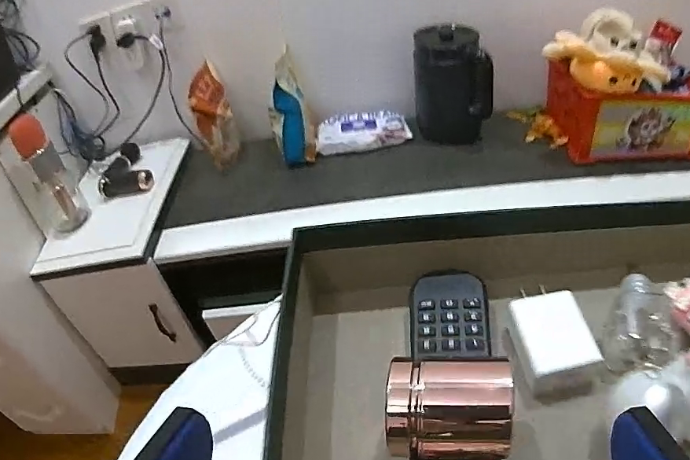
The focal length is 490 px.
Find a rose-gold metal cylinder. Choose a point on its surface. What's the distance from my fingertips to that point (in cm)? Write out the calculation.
Where the fingertips would meet: pixel (406, 398), depth ≈ 13.1 cm
Rose-gold metal cylinder: pixel (442, 409), depth ≈ 19.1 cm
Forward = object depth - fingertip depth = 19.1 - 13.1 = 6.0 cm
Right of the fingertips ≈ 1.5 cm
Down from the fingertips ≈ 2.1 cm
Straight-line distance = √(forward² + right² + down²) = √(6.0² + 1.5² + 2.1²) = 6.5 cm
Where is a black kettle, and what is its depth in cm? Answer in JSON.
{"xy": [451, 64], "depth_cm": 84.3}
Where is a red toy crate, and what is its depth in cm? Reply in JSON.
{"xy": [635, 125], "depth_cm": 86.3}
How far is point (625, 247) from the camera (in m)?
0.288
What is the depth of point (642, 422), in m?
0.096
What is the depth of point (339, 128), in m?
0.997
